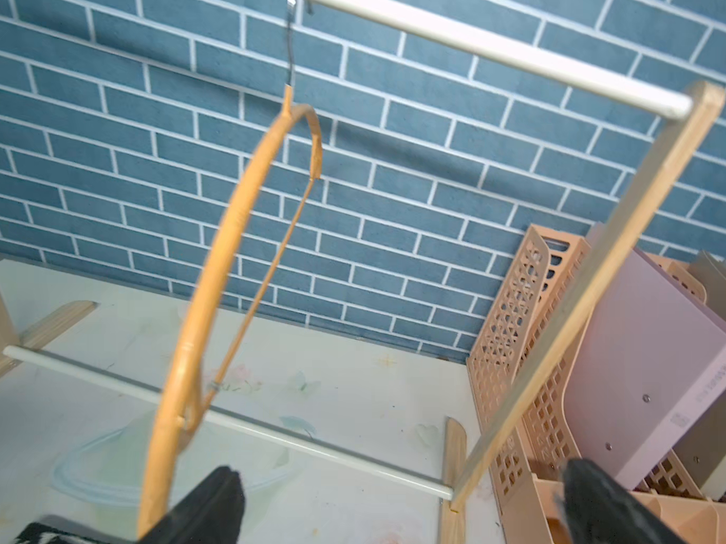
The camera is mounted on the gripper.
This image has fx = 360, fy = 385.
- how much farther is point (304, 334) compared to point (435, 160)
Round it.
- 15 cm
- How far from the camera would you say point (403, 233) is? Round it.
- 57 cm
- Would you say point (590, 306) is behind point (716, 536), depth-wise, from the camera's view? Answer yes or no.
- No
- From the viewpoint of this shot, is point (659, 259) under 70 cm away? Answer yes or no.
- Yes
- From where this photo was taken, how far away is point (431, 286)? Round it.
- 61 cm
